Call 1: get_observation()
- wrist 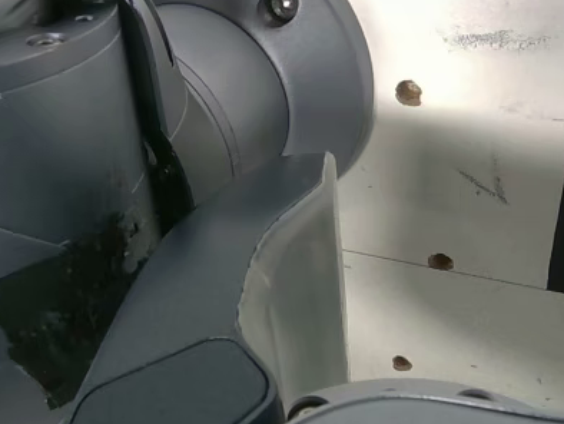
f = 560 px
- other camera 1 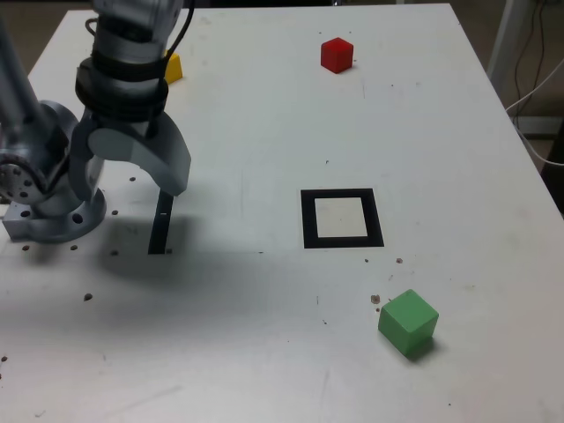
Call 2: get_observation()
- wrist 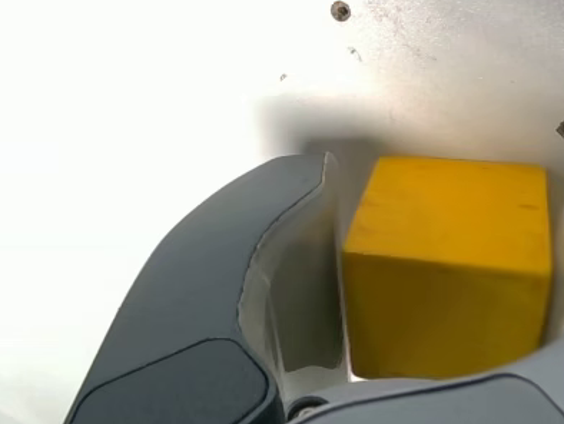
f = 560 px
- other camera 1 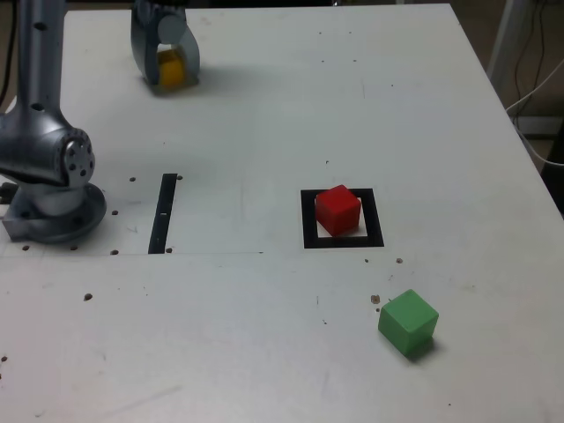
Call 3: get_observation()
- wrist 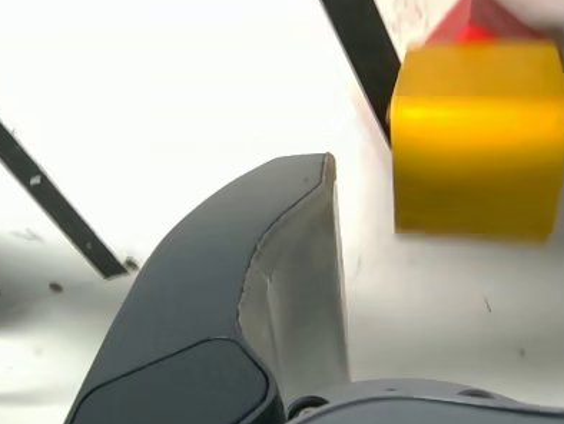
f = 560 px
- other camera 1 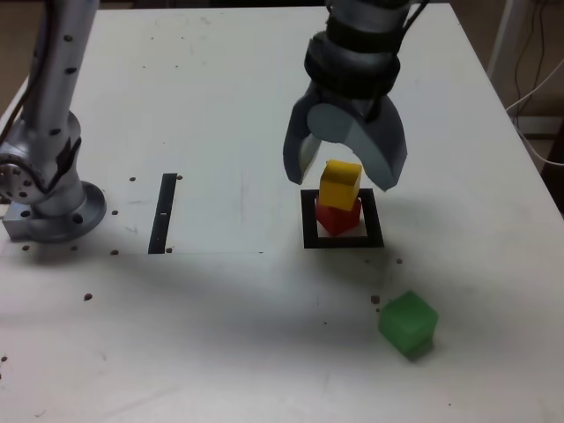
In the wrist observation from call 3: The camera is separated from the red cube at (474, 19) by 16 cm.
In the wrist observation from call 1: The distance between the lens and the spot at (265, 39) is 17 cm.
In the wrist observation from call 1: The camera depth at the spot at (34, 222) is 10 cm.
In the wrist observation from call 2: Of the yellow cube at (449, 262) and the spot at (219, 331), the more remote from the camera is the yellow cube at (449, 262).
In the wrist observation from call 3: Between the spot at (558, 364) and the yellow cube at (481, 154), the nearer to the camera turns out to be the yellow cube at (481, 154).
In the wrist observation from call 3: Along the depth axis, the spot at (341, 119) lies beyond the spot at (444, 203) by 9 cm.
